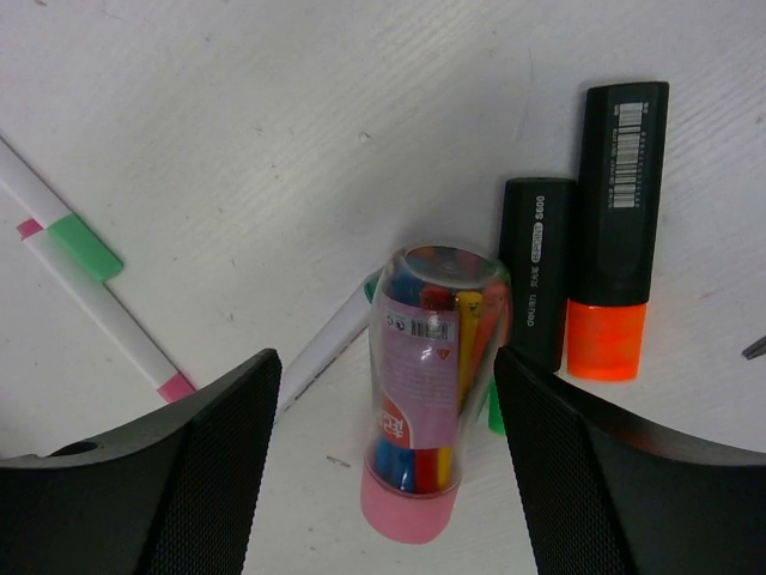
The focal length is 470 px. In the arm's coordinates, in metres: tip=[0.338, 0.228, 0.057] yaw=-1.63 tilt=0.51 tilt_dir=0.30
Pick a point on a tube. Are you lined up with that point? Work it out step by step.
Tube: at (413, 395)
Where the gripper would land: (393, 339)
Gap right in the picture ~ 0.007 m
Gap up in the picture ~ -0.022 m
Picture right, in the arm's axes = (cos(yaw), sin(yaw)) = (cos(-1.63), sin(-1.63)) = (-0.059, -0.998)
Picture up, in the arm's axes = (-sin(yaw), cos(yaw)) = (0.998, -0.059)
Move = gap right * picture right + gap up * picture up = 0.007 * (-0.059, -0.998) + (-0.022) * (0.998, -0.059) = (-0.022, -0.006) m
Goal = tip + move = (0.338, 0.228) + (-0.022, -0.006) = (0.316, 0.222) m
Distance to move = sqrt((-0.022)**2 + (-0.006)**2) = 0.023 m
Lined up (within 0.02 m)? 0.023 >= 0.02, so no
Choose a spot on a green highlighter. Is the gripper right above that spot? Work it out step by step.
Green highlighter: at (533, 270)
Where the gripper would land: (393, 339)
Gap right in the picture ~ 0.045 m
Gap up in the picture ~ 0.018 m
Picture right, in the arm's axes = (cos(yaw), sin(yaw)) = (cos(-1.63), sin(-1.63)) = (-0.059, -0.998)
Picture up, in the arm's axes = (-sin(yaw), cos(yaw)) = (0.998, -0.059)
Move = gap right * picture right + gap up * picture up = 0.045 * (-0.059, -0.998) + 0.018 * (0.998, -0.059) = (0.015, -0.046) m
Goal = tip + move = (0.338, 0.228) + (0.015, -0.046) = (0.353, 0.182) m
Distance to move = sqrt(0.015**2 + (-0.046)**2) = 0.048 m
Lined up (within 0.02 m)? 0.048 >= 0.02, so no
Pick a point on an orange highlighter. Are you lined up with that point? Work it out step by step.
Orange highlighter: at (615, 229)
Where the gripper would land: (393, 339)
Gap right in the picture ~ 0.071 m
Gap up in the picture ~ 0.034 m
Picture right, in the arm's axes = (cos(yaw), sin(yaw)) = (cos(-1.63), sin(-1.63)) = (-0.059, -0.998)
Picture up, in the arm's axes = (-sin(yaw), cos(yaw)) = (0.998, -0.059)
Move = gap right * picture right + gap up * picture up = 0.071 * (-0.059, -0.998) + 0.034 * (0.998, -0.059) = (0.030, -0.073) m
Goal = tip + move = (0.338, 0.228) + (0.030, -0.073) = (0.368, 0.155) m
Distance to move = sqrt(0.030**2 + (-0.073)**2) = 0.079 m
Lined up (within 0.02 m)? 0.079 >= 0.02, so no
